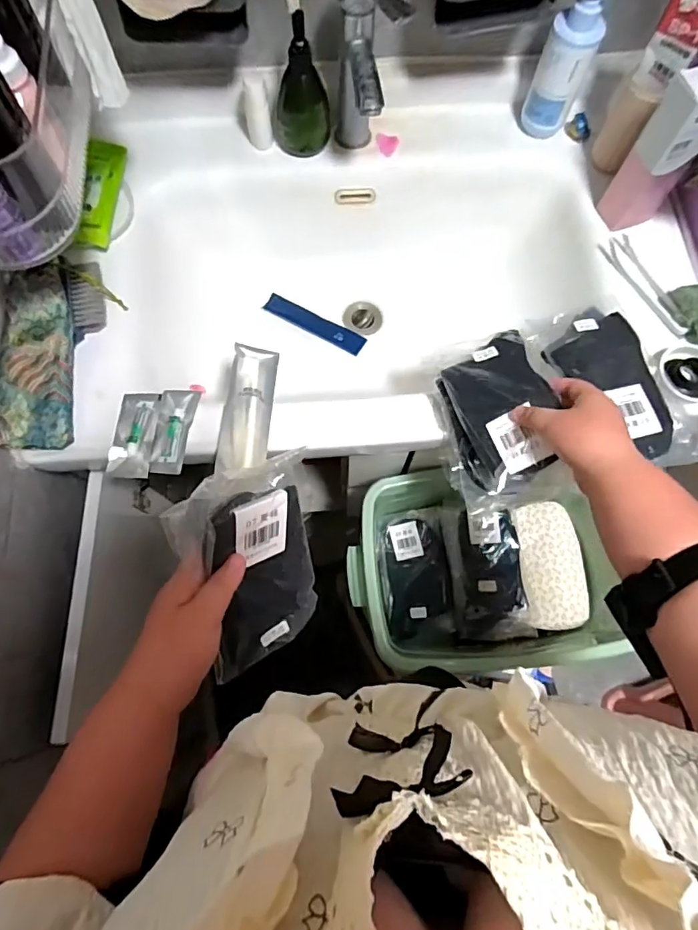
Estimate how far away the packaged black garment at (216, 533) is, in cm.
39.2
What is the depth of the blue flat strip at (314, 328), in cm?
76.2
